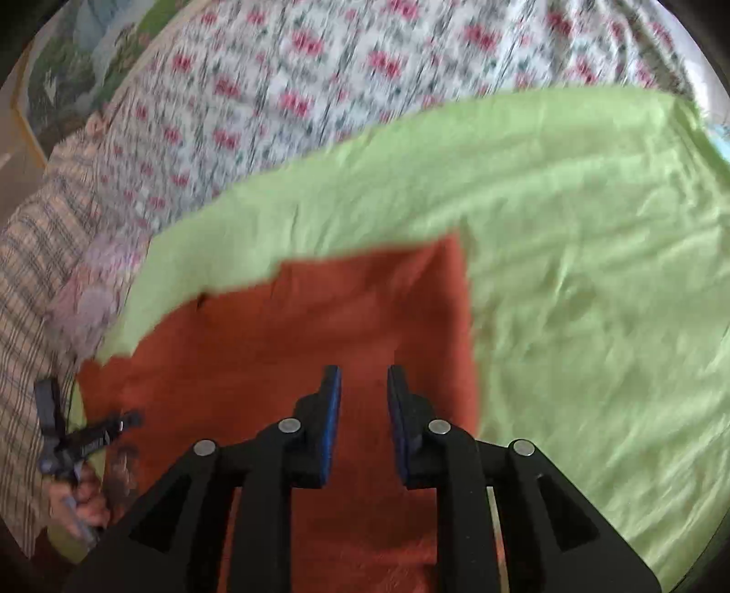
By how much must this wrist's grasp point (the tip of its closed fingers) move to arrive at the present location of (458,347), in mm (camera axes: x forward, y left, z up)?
(8, -48, 14)

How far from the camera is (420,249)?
18.8cm

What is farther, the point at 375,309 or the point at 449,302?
the point at 375,309

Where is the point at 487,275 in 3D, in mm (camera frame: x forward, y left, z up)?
(167, -80, 17)

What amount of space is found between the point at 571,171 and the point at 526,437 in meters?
0.224

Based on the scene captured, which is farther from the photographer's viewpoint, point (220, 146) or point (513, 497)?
point (220, 146)

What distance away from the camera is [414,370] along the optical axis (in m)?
0.144

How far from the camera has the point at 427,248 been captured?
0.611ft

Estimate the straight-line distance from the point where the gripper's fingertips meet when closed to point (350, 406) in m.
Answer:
0.028

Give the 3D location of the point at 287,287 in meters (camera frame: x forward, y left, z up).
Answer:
(0.254, 0.069, 0.014)

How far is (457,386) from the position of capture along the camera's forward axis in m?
0.124

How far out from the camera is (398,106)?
1.040ft

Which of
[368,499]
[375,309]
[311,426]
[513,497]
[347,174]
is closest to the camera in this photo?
[513,497]

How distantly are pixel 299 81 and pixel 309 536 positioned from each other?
481mm

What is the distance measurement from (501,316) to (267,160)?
0.425 m

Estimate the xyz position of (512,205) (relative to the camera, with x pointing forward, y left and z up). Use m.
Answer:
(0.190, -0.118, 0.076)

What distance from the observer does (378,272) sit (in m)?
0.208

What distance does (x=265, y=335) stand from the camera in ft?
0.775

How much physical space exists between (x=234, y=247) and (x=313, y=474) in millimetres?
344

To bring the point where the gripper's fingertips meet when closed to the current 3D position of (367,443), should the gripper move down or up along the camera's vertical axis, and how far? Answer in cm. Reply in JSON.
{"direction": "down", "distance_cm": 3.5}

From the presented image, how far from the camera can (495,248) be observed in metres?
0.176

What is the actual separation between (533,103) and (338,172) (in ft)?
0.887

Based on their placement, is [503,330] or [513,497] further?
[503,330]

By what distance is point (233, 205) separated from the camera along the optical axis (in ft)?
1.306

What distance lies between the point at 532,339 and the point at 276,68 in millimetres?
443

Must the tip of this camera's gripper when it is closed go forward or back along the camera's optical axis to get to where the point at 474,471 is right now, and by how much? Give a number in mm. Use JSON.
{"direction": "back", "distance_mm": 70}

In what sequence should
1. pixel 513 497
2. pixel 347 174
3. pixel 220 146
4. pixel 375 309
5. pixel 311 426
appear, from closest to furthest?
pixel 513 497
pixel 311 426
pixel 375 309
pixel 347 174
pixel 220 146
